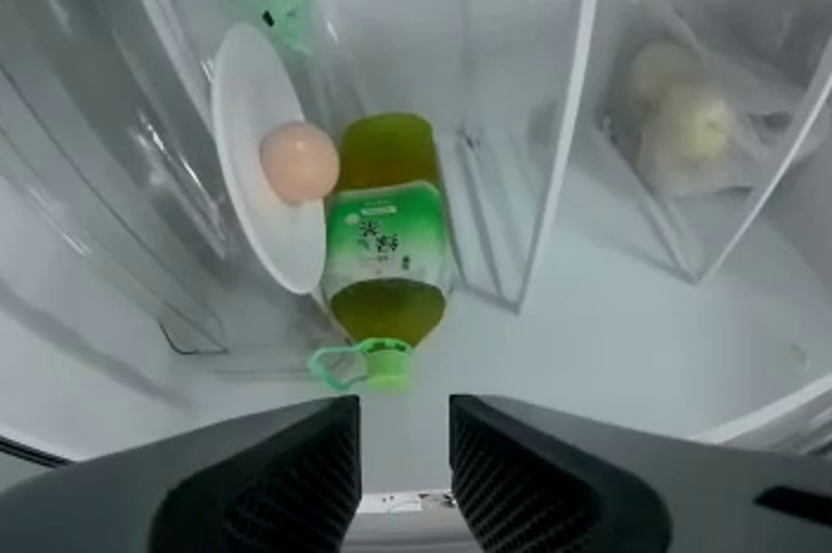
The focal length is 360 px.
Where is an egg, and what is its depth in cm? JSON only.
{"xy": [296, 154], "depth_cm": 18.1}
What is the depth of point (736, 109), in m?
0.299
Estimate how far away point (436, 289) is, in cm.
25.8
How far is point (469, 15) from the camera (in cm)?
38.1
